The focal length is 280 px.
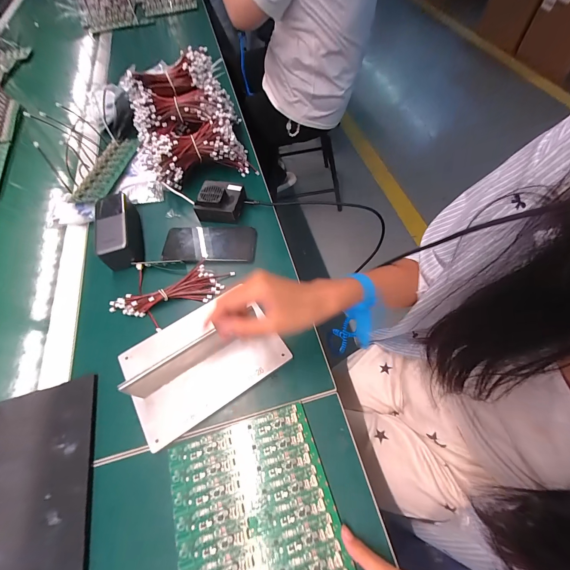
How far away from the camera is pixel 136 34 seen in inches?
38.30

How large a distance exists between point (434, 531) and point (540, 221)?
428 mm

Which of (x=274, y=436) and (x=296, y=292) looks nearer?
(x=296, y=292)

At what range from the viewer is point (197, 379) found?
37.0cm

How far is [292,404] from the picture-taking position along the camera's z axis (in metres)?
0.35

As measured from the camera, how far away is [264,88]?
941mm

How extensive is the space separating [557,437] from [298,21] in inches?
40.42

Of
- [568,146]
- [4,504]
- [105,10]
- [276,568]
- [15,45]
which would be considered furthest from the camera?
[105,10]

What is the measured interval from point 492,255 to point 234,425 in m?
0.33

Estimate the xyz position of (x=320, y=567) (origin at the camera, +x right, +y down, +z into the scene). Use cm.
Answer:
(3.5, 27.4, 27.1)

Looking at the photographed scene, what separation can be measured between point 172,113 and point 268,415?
549 millimetres

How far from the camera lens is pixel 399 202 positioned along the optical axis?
162.6 centimetres

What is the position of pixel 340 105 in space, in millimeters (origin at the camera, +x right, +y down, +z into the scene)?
(179, -585, 916)

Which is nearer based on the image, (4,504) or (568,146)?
(568,146)

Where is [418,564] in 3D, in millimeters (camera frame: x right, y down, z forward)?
(227, 474, 474)

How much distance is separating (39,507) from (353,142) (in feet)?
5.71

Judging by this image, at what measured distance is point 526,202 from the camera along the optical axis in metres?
0.22

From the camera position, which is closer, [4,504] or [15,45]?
[4,504]

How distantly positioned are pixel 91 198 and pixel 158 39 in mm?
830

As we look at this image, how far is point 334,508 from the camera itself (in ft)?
0.97

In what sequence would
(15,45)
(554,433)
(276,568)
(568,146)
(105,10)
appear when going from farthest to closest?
(105,10)
(15,45)
(276,568)
(554,433)
(568,146)

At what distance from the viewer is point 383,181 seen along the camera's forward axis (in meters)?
1.59

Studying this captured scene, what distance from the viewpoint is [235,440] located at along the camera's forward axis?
0.33 metres
